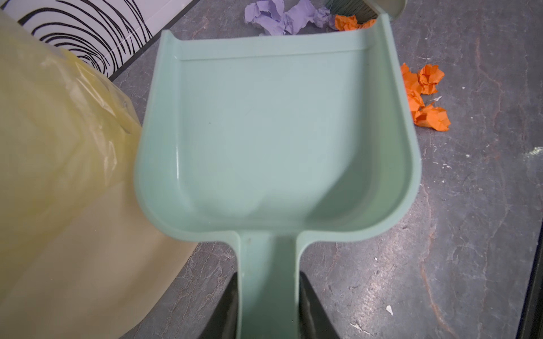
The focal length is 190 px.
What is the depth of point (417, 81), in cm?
33.1
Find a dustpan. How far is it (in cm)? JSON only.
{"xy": [264, 132], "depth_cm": 12.5}
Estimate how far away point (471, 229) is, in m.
0.268
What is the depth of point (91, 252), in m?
0.095
